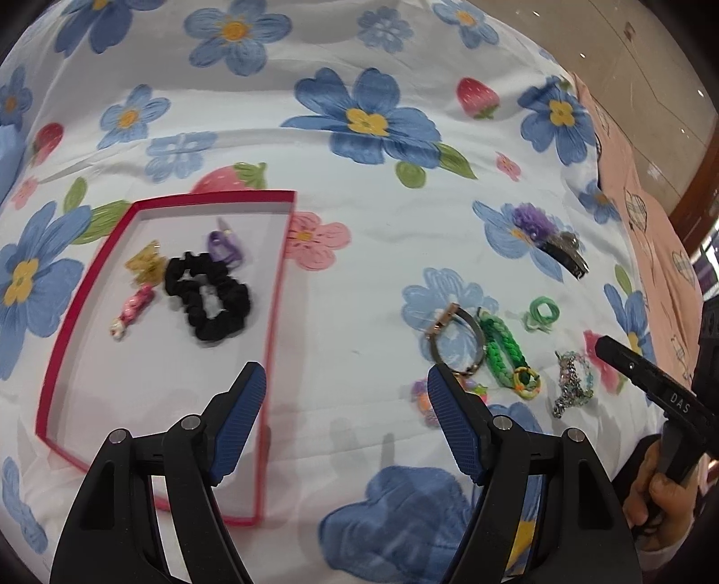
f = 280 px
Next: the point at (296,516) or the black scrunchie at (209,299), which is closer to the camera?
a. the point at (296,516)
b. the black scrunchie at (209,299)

a.

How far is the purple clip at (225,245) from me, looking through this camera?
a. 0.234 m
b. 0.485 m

a.

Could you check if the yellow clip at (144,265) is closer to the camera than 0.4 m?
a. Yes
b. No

a.

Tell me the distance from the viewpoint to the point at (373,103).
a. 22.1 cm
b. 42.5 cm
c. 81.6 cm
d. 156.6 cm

b.

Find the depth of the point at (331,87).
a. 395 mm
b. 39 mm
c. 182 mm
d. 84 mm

a.

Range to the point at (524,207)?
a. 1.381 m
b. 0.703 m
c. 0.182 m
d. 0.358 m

d.

